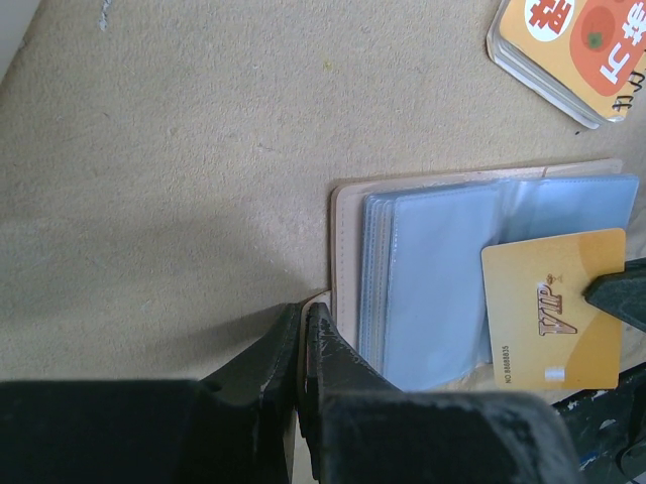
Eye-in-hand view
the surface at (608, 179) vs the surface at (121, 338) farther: The surface at (608, 179)
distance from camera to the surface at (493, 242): 16.8 cm
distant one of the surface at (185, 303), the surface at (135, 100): The surface at (185, 303)
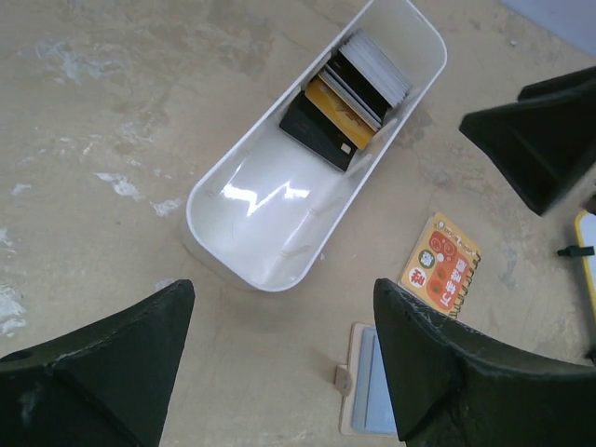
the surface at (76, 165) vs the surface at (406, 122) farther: The surface at (406, 122)
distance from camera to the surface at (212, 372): 30.7 cm
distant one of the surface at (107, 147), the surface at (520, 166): The surface at (107, 147)
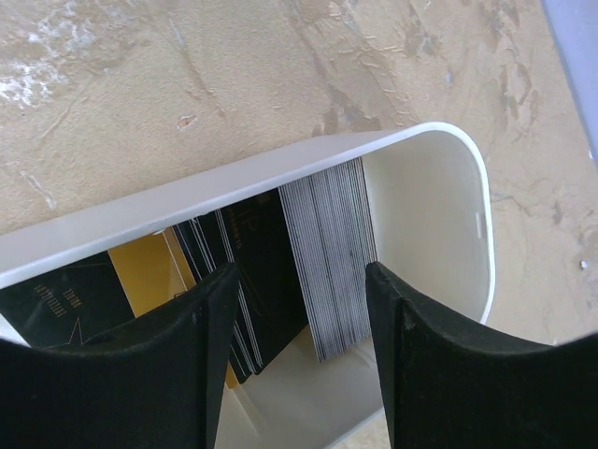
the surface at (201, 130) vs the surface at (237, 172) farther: The surface at (201, 130)
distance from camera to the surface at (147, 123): 15.6 cm
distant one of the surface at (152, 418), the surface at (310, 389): The surface at (310, 389)
